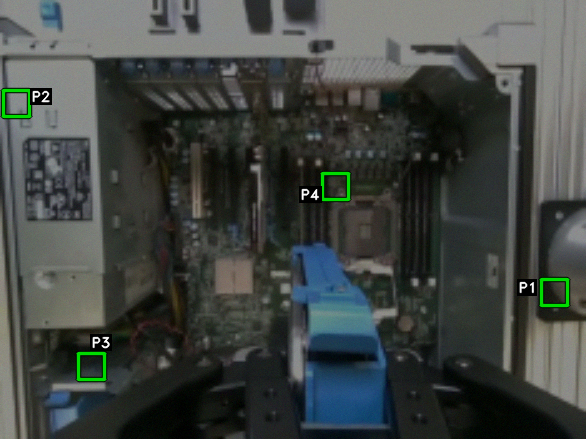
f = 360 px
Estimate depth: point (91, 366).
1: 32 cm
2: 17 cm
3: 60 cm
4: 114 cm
1: 32 cm
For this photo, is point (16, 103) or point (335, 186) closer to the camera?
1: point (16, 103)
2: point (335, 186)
1: point (16, 103)
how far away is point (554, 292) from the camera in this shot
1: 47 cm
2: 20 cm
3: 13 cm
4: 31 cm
1: 47 cm
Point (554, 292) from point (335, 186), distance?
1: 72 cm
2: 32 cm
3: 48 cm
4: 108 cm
2: 32 cm
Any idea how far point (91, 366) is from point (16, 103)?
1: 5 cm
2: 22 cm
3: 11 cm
2: 22 cm
